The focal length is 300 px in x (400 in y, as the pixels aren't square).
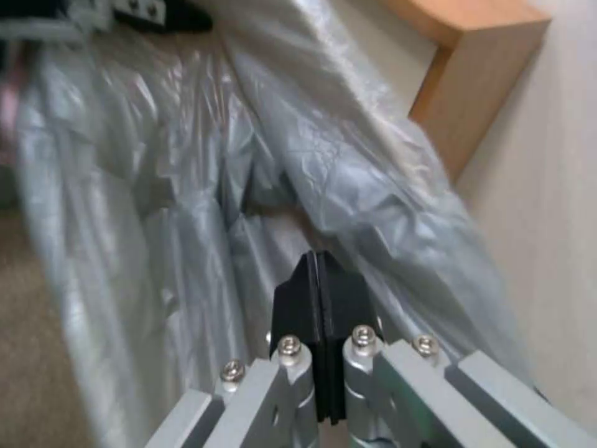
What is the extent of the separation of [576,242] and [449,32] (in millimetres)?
432

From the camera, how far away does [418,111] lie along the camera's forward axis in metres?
0.29

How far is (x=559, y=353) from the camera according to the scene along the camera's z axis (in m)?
0.54

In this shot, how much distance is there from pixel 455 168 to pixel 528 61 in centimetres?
15.6

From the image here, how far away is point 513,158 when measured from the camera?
0.52 metres

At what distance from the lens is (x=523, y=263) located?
552 mm

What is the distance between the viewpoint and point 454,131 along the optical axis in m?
0.40

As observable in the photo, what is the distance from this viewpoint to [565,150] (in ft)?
1.52

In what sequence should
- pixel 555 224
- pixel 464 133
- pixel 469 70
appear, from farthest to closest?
pixel 555 224 > pixel 464 133 > pixel 469 70

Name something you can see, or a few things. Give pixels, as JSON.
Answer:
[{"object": "film", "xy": [186, 186]}]

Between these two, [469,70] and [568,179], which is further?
[568,179]

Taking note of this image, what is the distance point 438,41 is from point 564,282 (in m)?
0.47

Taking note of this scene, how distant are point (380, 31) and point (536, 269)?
0.47 m

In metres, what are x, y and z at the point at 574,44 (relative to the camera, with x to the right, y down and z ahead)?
(0.392, -0.194, 0.428)

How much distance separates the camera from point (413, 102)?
11.35 inches

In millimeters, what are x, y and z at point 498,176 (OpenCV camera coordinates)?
(361, -67, 546)

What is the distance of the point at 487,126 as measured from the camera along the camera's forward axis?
0.52 metres

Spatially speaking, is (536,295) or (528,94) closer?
(528,94)
